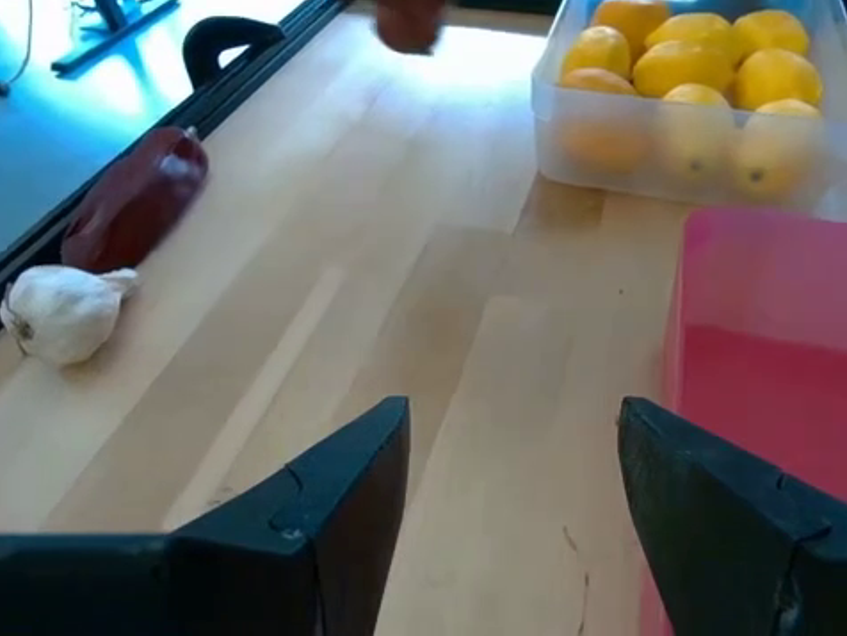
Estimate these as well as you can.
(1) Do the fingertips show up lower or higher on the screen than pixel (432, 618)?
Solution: Higher.
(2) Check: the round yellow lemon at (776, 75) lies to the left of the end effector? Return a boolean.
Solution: False
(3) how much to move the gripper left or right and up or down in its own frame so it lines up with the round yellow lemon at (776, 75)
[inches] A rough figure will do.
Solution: Right by 8 in and up by 3 in.
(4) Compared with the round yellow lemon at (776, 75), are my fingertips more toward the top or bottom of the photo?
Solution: Bottom.
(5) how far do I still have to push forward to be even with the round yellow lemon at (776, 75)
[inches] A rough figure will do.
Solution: Around 12 in.
